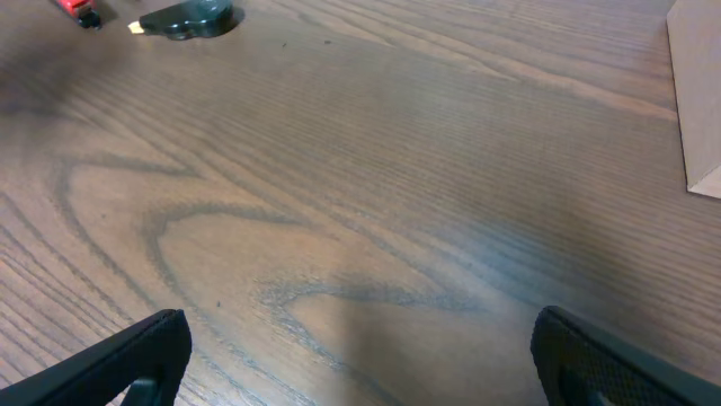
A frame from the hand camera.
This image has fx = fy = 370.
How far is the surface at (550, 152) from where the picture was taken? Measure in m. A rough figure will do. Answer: 0.24 m
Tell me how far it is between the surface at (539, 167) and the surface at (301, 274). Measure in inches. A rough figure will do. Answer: 6 in
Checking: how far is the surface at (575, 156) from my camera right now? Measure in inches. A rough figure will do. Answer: 9 in
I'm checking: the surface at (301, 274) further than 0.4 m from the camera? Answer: no
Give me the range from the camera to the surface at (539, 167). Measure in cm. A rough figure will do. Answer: 23 cm
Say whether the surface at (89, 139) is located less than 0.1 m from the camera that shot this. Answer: no
